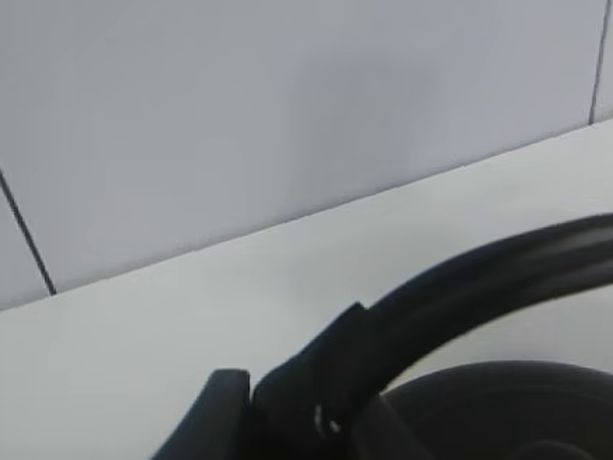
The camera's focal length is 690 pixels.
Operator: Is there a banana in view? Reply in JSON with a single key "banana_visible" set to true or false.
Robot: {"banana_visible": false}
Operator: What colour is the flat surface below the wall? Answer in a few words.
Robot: White
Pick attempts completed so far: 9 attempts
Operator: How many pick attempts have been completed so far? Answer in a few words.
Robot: 9 attempts
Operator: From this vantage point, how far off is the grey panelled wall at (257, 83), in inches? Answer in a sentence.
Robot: The grey panelled wall at (257, 83) sits 16.3 inches from the camera.
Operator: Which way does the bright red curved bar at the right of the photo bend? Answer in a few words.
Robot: The curved bar is black, not red; it arches upward to the right.
